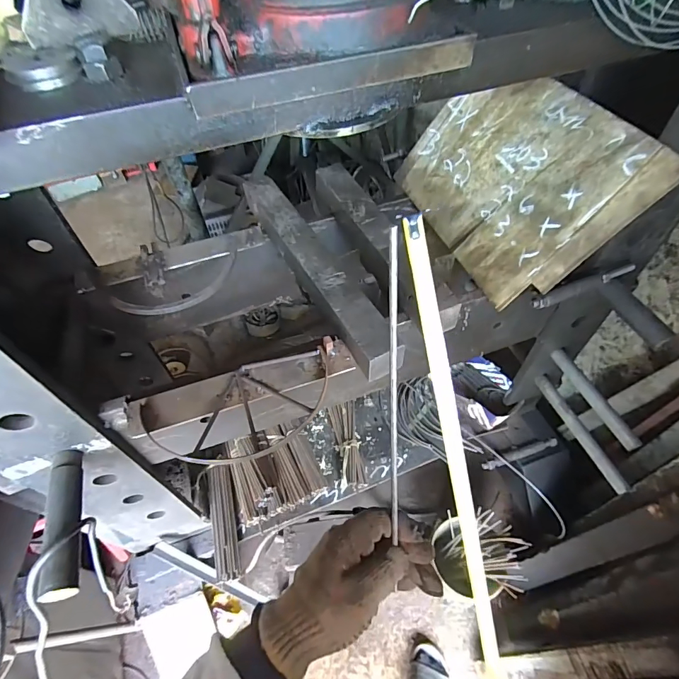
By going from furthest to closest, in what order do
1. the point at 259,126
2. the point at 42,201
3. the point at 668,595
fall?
the point at 668,595, the point at 42,201, the point at 259,126

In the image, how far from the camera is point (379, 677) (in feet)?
3.508

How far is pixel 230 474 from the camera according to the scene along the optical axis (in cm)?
97.9

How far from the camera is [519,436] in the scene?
3.335ft

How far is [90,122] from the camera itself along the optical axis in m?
0.326

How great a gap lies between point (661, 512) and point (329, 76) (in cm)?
93.6

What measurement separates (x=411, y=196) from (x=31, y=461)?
690 mm

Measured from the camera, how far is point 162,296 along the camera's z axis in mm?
705

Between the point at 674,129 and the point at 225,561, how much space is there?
1.004 metres

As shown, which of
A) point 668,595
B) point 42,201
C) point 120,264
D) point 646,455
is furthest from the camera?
point 646,455

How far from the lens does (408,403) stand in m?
1.091

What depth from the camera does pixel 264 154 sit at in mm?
1201

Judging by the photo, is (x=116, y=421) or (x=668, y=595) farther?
(x=668, y=595)

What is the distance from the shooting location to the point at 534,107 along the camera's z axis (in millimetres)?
575

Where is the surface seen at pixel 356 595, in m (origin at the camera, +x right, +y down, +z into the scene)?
(0.014, 0.199, 0.317)

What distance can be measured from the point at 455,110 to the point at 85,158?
57.4cm

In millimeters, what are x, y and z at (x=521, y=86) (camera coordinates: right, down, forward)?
(267, -370, 594)

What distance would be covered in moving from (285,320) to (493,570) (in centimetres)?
114.9

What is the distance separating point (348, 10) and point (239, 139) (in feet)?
0.439

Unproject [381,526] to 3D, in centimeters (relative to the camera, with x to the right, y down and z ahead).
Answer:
(3.6, 16.0, 34.7)

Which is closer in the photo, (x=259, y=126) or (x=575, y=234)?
(x=259, y=126)

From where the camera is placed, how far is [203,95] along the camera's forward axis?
1.032 feet

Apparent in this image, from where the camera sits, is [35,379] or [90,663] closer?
[35,379]
